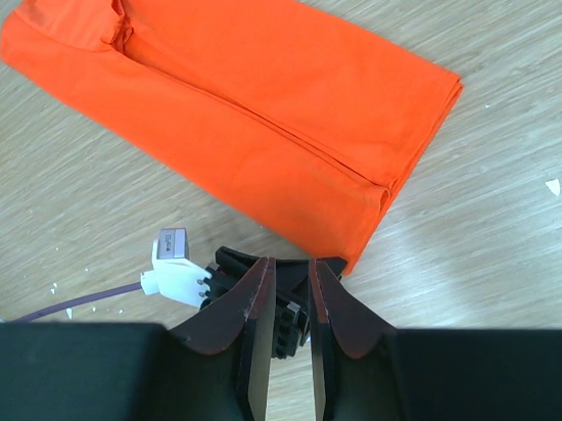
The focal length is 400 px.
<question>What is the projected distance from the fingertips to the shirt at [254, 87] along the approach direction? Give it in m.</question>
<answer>0.299 m.</answer>
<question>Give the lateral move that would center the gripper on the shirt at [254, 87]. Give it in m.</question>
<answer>0.043 m to the left.</answer>
